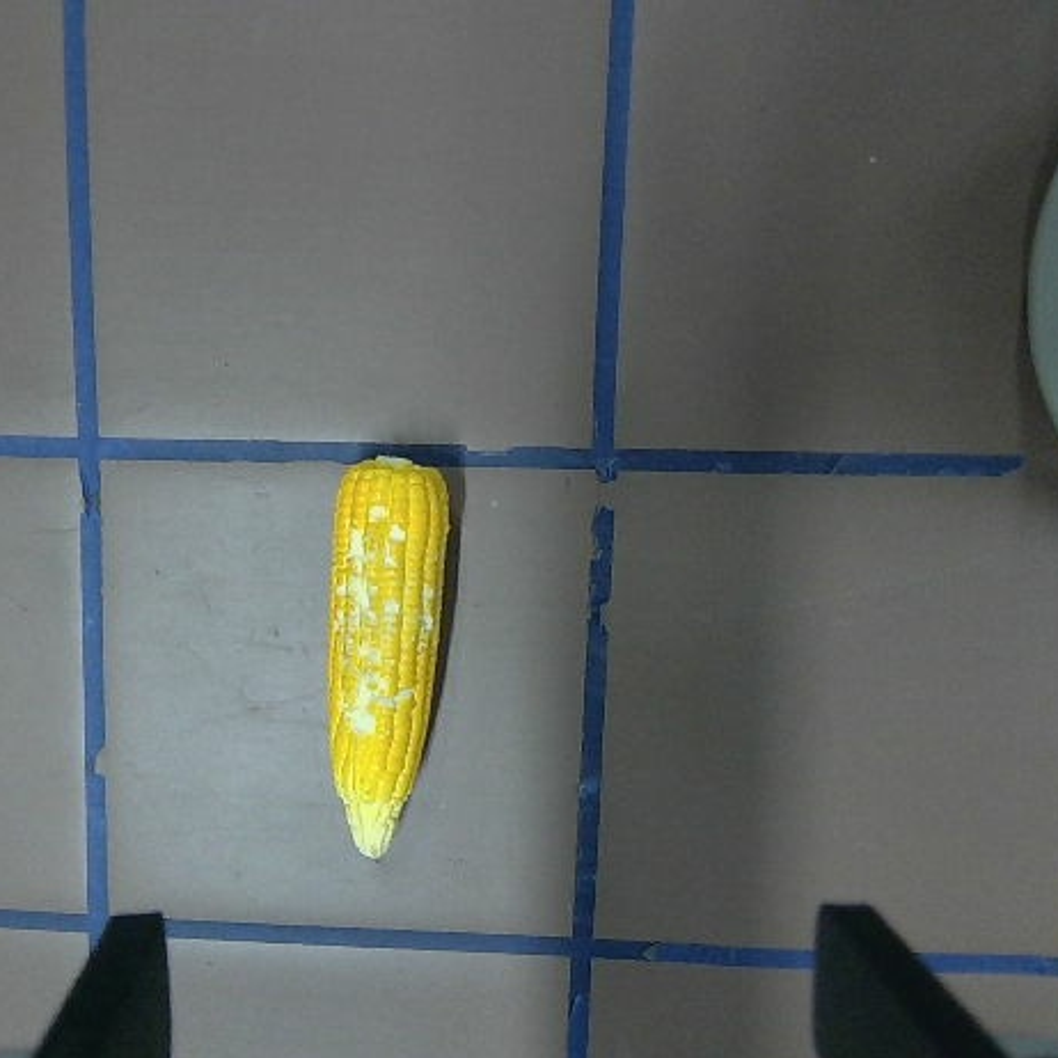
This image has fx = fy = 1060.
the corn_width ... 47 mm
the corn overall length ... 185 mm
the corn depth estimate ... 444 mm
